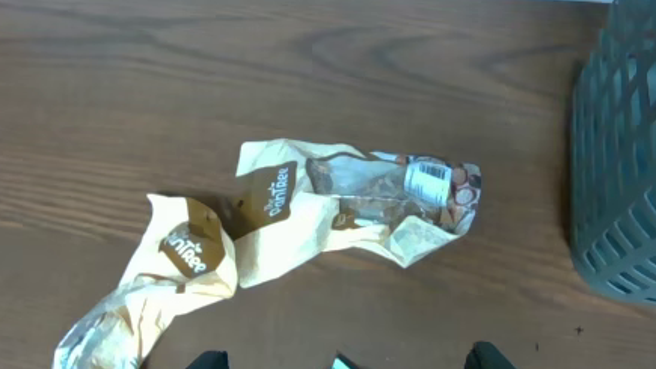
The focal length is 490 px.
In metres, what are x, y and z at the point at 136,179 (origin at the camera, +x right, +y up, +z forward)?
(-0.189, 0.004, 0.479)

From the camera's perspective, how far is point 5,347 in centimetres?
41.0

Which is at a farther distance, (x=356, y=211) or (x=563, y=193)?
(x=563, y=193)

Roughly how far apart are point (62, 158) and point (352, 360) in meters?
0.351

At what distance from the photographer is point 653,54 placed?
11.32 inches

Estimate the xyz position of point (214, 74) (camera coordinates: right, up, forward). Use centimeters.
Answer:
(-12.3, 11.9, 53.4)

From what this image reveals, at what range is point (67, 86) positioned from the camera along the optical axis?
0.535 m

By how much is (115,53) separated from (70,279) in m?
0.263

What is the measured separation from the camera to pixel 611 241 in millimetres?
337

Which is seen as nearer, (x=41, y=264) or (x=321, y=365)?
(x=321, y=365)

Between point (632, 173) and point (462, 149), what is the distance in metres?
0.192

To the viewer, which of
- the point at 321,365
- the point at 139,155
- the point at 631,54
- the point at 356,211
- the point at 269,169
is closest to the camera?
the point at 631,54

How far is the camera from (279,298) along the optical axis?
42.0cm

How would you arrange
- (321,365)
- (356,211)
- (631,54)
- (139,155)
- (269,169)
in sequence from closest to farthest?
(631,54) → (321,365) → (356,211) → (269,169) → (139,155)

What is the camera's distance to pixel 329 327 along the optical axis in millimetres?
408

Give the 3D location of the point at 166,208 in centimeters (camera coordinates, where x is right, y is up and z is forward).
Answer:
(-14.8, -2.2, 44.6)

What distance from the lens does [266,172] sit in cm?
44.9

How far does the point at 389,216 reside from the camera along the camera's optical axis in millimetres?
414

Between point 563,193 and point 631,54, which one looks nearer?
point 631,54

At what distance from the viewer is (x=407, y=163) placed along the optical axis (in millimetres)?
461

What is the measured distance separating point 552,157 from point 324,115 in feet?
0.736

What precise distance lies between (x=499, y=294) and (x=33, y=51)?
56.4cm

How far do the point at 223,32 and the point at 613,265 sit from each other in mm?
449
